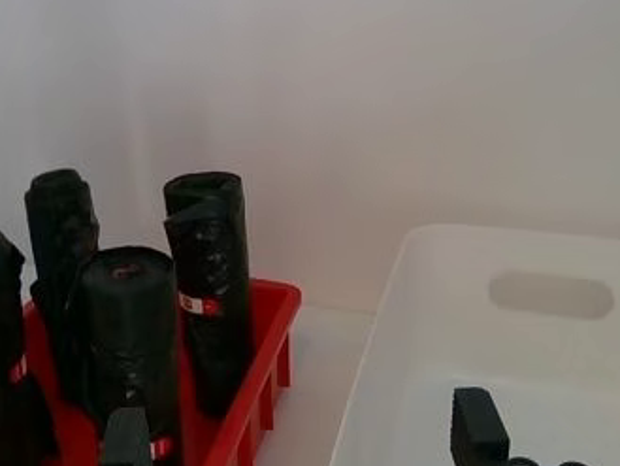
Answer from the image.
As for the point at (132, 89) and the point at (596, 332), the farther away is the point at (132, 89).
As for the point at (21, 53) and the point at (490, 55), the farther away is the point at (21, 53).
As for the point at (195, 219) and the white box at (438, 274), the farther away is the white box at (438, 274).
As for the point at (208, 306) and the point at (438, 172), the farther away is the point at (438, 172).
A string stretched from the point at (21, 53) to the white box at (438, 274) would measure 38.2 centimetres.
